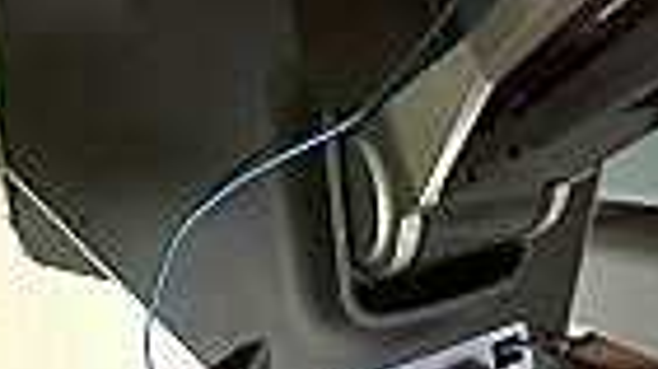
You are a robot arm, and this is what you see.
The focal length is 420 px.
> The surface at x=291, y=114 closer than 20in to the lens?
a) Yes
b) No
a
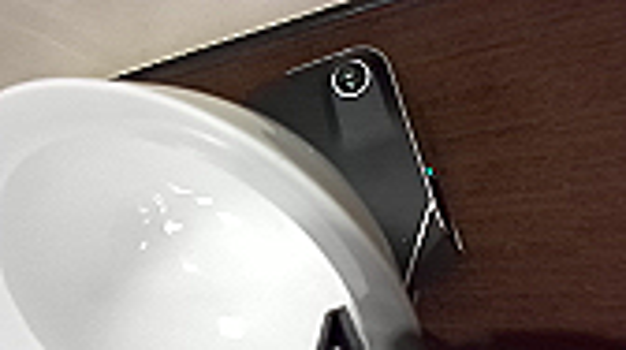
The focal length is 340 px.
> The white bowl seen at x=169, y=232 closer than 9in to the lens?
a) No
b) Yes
b
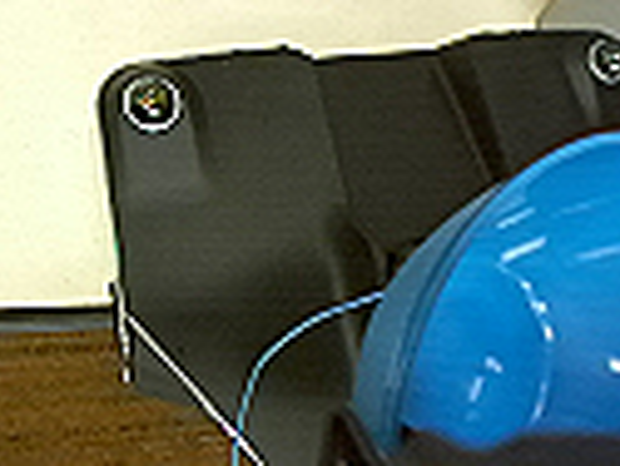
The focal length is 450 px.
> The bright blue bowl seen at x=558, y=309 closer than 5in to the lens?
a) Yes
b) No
b
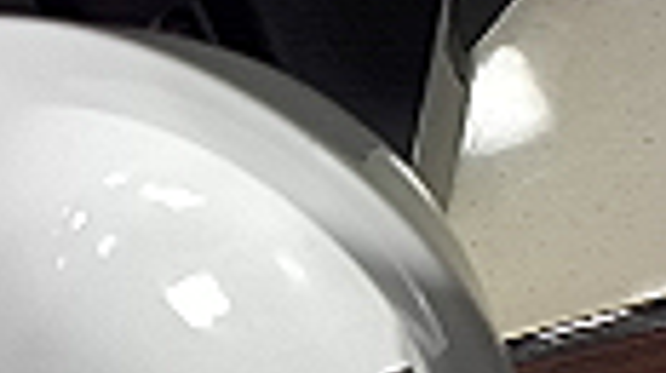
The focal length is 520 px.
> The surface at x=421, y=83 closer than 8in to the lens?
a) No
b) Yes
a
